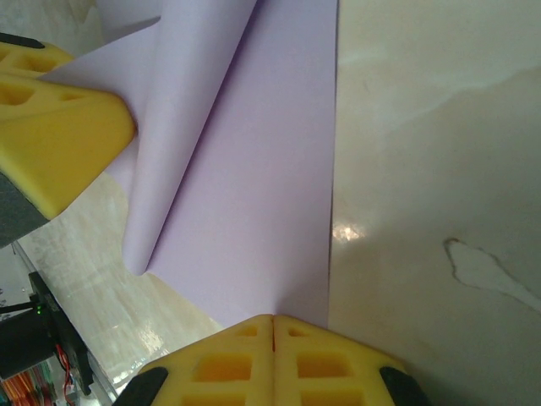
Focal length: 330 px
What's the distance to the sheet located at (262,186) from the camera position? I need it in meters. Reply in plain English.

0.082 m, roughly.

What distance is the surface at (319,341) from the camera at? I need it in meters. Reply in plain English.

It's roughly 0.074 m from the lens.

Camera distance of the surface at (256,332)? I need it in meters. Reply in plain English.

Looks like 0.080 m.

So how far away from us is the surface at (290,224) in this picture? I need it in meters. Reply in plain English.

About 0.079 m from the camera.

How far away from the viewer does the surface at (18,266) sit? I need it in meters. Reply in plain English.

0.618 m from the camera.

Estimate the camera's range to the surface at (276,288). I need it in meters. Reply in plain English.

0.089 m.

